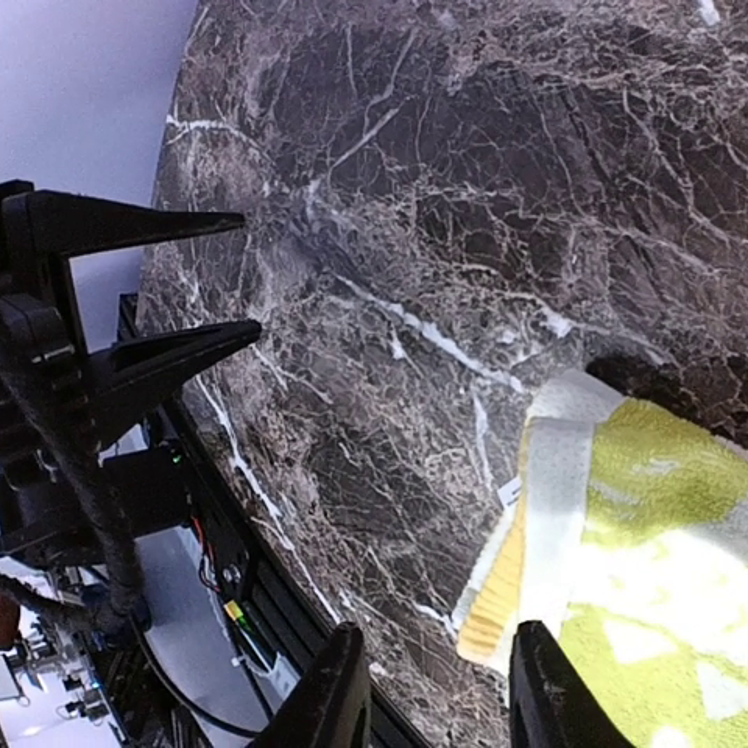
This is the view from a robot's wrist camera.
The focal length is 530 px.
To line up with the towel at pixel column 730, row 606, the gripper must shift right.
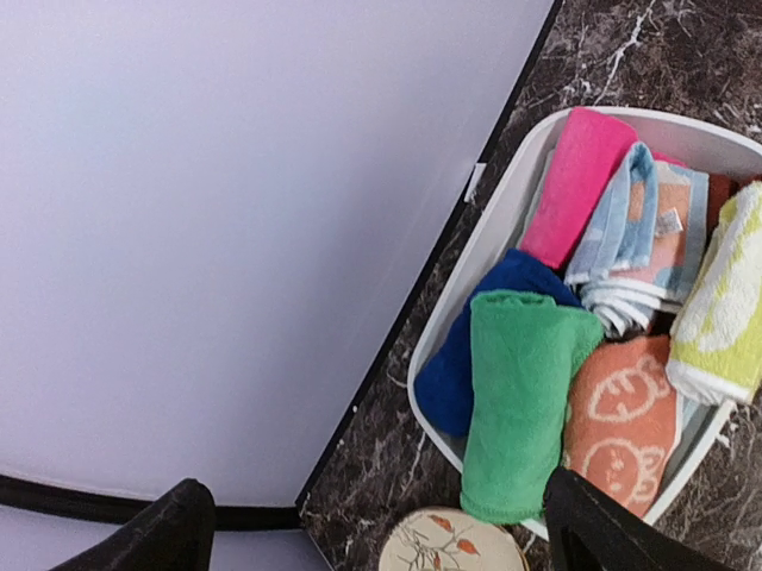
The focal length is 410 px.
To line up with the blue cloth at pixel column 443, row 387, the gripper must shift right.
